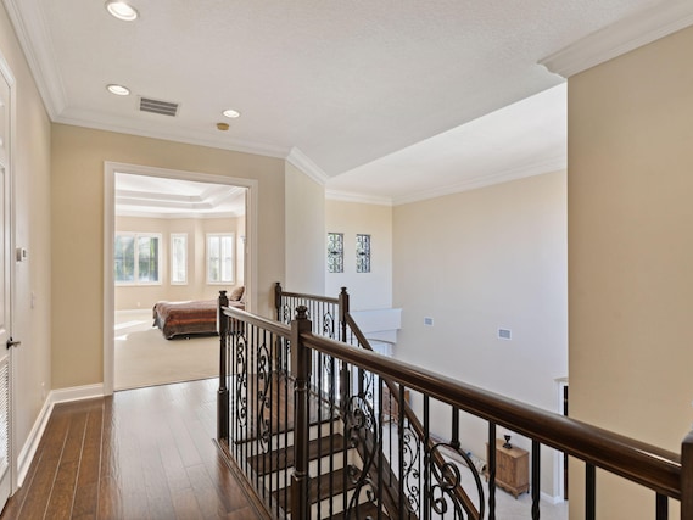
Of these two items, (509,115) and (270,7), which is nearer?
(270,7)

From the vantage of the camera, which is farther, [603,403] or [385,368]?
[603,403]

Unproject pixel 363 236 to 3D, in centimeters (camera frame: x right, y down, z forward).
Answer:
(39, -53, 858)

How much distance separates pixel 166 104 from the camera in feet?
10.8

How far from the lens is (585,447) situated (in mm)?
722

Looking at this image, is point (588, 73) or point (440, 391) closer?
point (440, 391)

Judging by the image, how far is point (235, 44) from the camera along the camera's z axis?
2.41 m

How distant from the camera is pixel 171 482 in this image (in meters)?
2.22

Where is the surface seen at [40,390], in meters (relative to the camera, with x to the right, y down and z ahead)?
(-2.40, 1.02, 2.94)

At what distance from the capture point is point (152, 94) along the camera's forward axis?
122 inches

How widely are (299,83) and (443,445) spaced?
275 cm

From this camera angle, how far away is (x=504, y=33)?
228 cm

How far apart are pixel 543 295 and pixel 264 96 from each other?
4.95 metres

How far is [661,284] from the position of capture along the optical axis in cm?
202

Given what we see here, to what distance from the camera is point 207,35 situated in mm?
2321

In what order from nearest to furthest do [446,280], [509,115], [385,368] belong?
1. [385,368]
2. [509,115]
3. [446,280]

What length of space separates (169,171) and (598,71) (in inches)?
148

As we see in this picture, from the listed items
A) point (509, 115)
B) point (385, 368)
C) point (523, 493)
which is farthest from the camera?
point (523, 493)

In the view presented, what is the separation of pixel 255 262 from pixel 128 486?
2533 mm

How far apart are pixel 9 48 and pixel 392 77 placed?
2330mm

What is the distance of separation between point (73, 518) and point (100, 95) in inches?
119

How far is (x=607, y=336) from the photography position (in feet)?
7.39

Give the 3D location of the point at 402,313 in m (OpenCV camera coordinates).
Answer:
(1.28, 1.22, 8.56)
